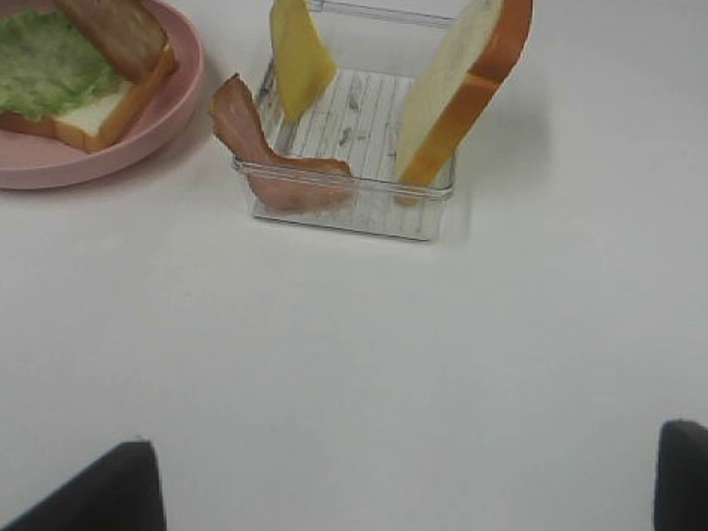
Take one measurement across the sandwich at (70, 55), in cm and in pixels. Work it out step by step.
Physical size ~ 12.4 cm
Endpoints: (2, 20), (150, 96)
Size in pixels = sqrt((150 - 2)**2 + (96 - 20)**2) = 166 px
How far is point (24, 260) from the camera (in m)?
0.441
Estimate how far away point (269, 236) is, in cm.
46.7
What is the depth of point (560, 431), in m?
0.394
